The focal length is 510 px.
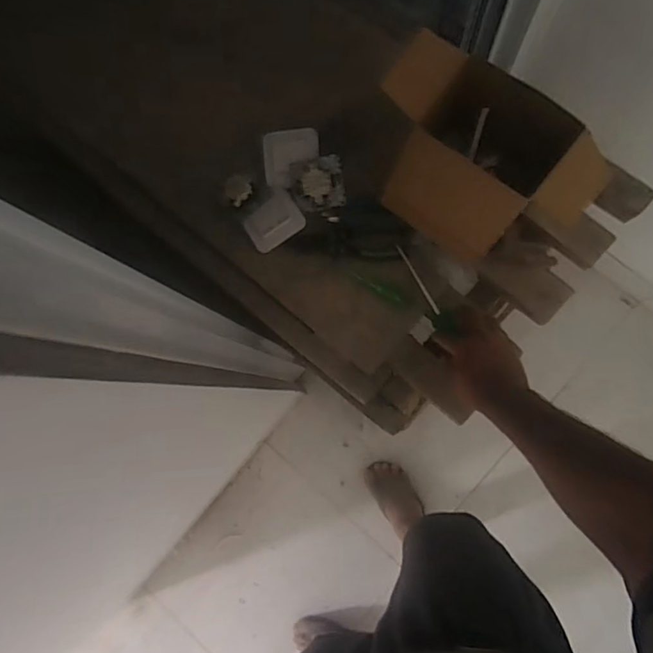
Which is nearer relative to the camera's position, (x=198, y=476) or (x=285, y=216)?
(x=285, y=216)

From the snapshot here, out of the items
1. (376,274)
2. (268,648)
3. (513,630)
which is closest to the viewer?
(513,630)

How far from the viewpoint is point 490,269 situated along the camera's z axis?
715 millimetres

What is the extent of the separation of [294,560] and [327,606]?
5.27 inches

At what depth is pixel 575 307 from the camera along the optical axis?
1.27m

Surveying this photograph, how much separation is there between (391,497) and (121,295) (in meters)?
1.01

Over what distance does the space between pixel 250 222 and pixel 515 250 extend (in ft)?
1.20

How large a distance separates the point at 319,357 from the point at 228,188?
278mm

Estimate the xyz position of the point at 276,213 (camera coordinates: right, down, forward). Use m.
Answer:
(-0.072, -0.163, 0.743)

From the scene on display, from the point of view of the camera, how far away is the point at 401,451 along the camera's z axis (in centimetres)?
133.8

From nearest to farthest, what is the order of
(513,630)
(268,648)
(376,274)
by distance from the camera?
(513,630), (376,274), (268,648)

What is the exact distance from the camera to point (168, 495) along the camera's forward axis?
128.3cm

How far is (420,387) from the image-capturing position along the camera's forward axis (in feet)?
2.36

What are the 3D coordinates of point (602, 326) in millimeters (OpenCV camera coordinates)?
(671, 2, 1286)

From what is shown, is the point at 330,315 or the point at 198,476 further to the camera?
the point at 198,476

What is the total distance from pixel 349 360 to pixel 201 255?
279mm

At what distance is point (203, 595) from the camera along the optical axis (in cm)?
127.1

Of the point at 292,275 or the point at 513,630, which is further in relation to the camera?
the point at 292,275

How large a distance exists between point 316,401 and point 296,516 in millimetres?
304

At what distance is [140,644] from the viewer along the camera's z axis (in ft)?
4.05

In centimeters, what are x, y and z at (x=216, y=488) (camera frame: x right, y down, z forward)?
(-29.2, 43.1, 133.3)

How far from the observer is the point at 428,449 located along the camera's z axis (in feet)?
4.35

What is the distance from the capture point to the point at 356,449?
4.355ft
